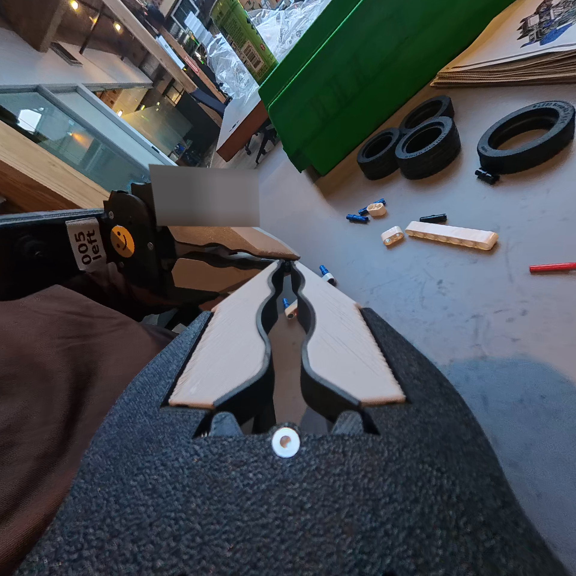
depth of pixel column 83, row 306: 293 millimeters
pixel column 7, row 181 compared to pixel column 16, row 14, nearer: pixel column 7, row 181
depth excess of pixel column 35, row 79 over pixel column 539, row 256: 2934 millimeters
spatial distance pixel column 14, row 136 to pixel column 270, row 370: 966 millimeters
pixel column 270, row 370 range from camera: 77 millimeters
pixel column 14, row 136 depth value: 614 millimeters
